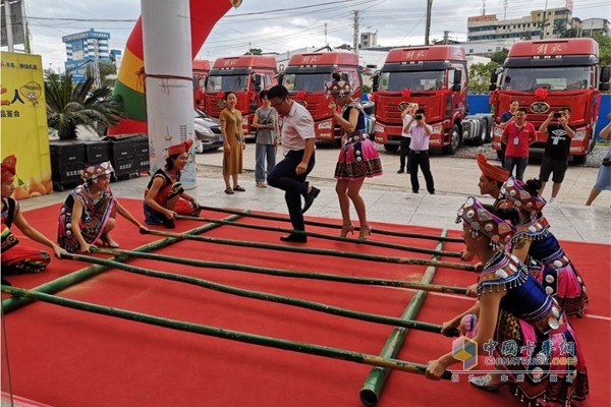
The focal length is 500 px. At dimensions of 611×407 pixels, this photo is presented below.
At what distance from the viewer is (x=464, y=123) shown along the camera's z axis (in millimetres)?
15172

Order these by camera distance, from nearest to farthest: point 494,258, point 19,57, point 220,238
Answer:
1. point 494,258
2. point 220,238
3. point 19,57

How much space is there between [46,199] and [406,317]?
5816mm

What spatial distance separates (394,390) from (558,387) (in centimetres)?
71

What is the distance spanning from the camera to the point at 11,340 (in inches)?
111

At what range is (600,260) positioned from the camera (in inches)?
178

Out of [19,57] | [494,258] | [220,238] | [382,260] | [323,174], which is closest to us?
[494,258]

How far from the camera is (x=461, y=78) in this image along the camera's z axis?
13.6 m

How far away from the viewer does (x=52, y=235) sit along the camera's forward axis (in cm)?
512

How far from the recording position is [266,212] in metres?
6.36

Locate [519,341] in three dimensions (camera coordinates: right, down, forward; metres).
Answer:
(0.90, 0.58, 2.09)

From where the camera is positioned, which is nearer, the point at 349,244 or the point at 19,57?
the point at 349,244

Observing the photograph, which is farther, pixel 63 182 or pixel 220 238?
pixel 63 182

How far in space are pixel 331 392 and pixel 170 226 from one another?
3533 millimetres

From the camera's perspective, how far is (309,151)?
4668 millimetres

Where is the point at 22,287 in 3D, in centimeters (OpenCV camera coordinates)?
(-204, 61, 359)

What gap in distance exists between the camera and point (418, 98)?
13.1 metres

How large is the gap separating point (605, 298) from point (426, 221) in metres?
2.55

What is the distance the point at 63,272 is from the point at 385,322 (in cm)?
265

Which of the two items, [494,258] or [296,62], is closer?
[494,258]

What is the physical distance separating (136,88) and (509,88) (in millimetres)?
8652

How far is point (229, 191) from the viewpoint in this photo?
7.50 metres

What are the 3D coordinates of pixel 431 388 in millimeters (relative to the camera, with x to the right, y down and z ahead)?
(608, 893, 2396)
